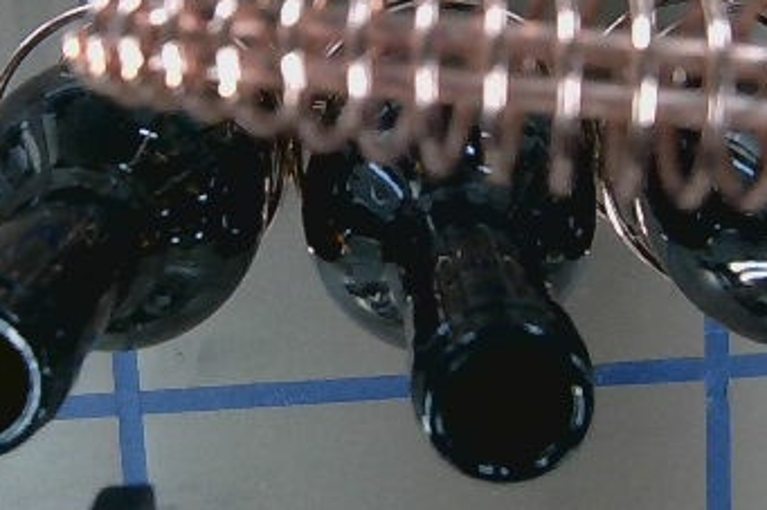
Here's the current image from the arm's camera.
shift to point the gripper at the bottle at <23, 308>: left by 2.6 inches; up by 1.2 inches
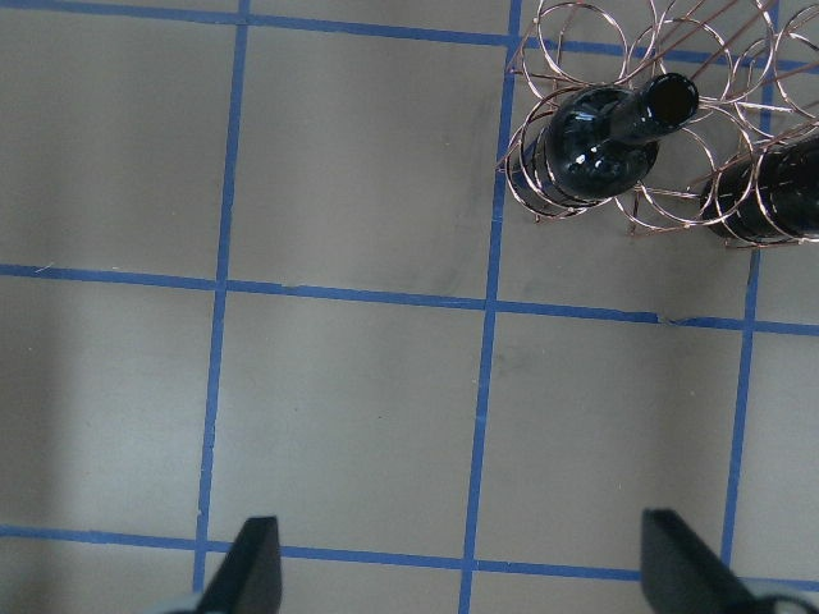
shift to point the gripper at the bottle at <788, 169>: right by 9.6 inches; up by 5.1 inches
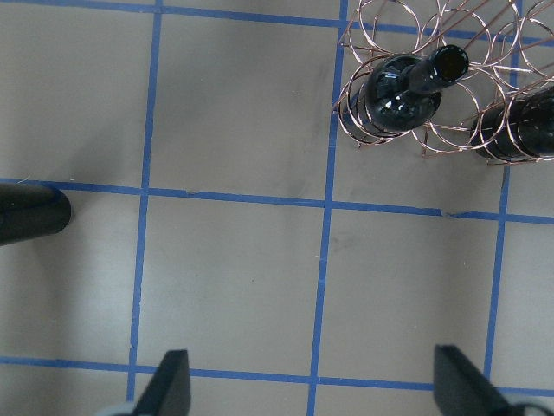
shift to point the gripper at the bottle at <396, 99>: right by 3.6 inches; up by 5.4 inches
